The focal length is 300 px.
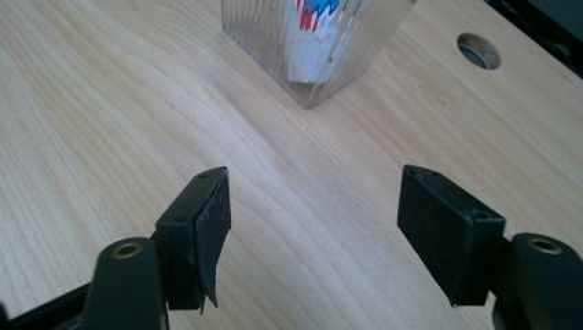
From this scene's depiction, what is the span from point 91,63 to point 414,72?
0.818 feet

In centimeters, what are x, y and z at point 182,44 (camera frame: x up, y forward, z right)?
(8.7, 21.6, -7.9)

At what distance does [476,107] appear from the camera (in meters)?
0.262

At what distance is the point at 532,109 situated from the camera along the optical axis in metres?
0.281

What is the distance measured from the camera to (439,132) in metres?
0.238

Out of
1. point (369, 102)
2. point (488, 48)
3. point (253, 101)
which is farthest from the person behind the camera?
point (488, 48)

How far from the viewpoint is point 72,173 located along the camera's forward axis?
161mm

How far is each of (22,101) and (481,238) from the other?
0.759 feet

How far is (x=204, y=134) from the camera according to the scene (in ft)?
0.622

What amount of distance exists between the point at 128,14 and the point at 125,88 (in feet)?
0.222

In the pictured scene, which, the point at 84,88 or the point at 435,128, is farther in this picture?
the point at 435,128

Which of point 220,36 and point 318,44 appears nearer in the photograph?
point 318,44

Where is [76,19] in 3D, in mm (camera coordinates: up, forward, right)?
(100, 205, -148)

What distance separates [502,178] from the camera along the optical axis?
234mm

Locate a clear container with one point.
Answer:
(312, 48)

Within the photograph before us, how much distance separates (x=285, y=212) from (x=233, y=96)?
88 millimetres

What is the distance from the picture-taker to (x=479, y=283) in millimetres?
71

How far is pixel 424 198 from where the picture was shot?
0.283 feet
